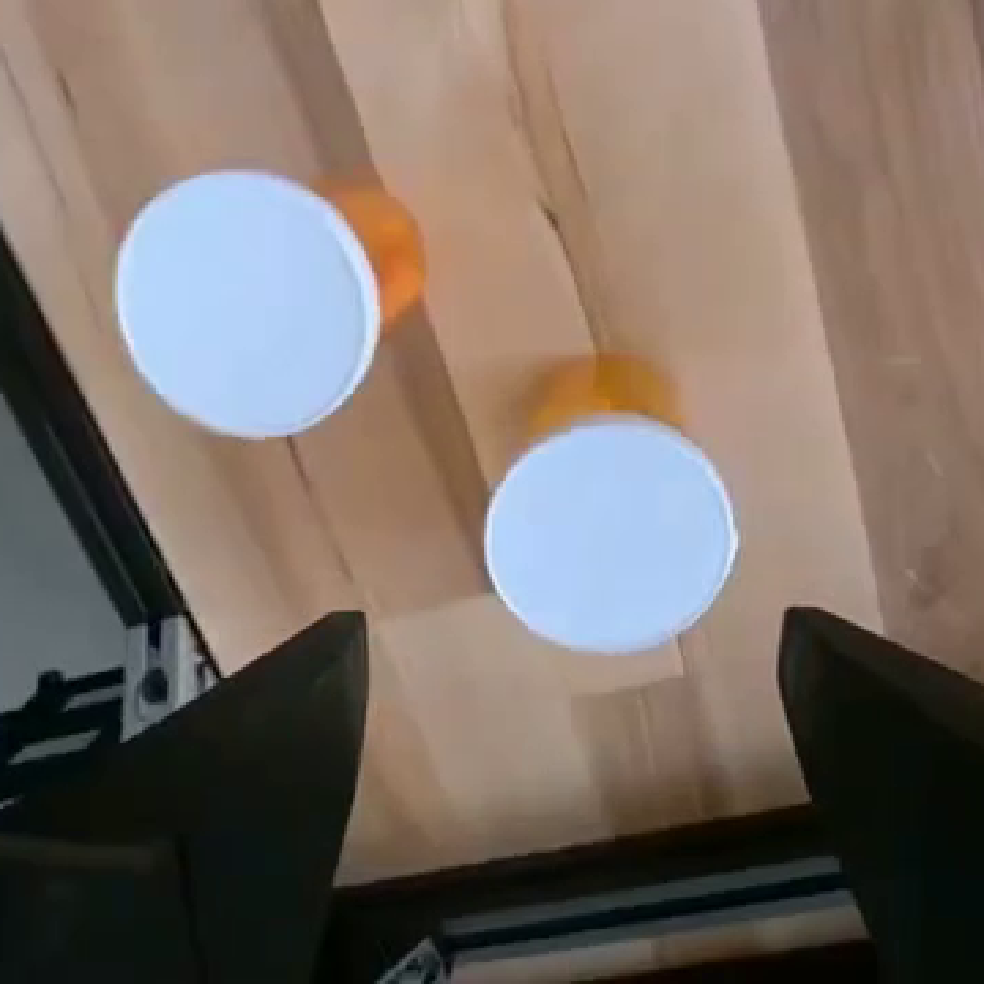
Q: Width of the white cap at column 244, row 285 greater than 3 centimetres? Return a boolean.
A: true
